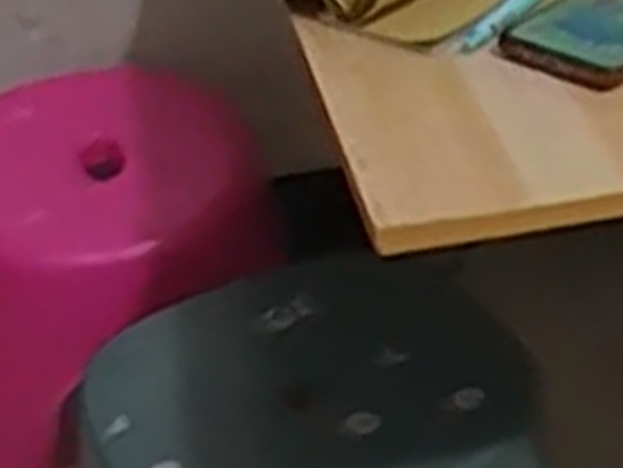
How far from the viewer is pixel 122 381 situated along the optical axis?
35.88 inches

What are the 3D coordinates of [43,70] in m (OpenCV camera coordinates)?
(-0.240, -0.147, 1.315)

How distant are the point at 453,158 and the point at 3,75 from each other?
2.362 feet

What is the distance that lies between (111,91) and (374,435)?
488mm

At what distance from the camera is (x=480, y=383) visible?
90.6 cm

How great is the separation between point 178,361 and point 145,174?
0.280m

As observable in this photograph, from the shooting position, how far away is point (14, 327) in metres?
1.170

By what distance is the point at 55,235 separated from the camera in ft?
3.586

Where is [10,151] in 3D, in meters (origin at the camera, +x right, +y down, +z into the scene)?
(-0.247, -0.068, 1.212)

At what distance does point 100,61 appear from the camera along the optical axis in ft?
4.331

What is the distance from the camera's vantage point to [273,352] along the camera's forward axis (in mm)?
946

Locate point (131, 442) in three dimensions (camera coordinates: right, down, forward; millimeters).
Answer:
(-106, 123, 879)

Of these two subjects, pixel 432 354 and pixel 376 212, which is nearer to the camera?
pixel 376 212

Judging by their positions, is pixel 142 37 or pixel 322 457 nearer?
pixel 322 457

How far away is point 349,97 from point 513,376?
0.253 metres

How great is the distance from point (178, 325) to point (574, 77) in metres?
0.345

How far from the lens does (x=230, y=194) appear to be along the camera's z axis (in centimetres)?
117.9

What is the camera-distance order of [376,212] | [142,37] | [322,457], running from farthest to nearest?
[142,37]
[322,457]
[376,212]

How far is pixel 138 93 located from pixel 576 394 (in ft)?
1.573

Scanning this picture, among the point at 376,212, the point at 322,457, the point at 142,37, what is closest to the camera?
the point at 376,212

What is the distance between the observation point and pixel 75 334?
1.111m

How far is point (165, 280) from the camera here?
108.4 cm
